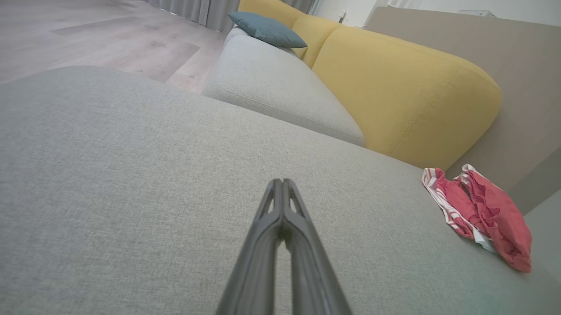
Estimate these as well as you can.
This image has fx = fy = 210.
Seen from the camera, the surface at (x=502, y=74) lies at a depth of 27.8 inches.
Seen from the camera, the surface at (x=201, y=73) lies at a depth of 60.9 inches.
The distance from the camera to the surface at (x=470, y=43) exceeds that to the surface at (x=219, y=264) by 26.0 inches.
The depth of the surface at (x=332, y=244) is 9.1 inches.
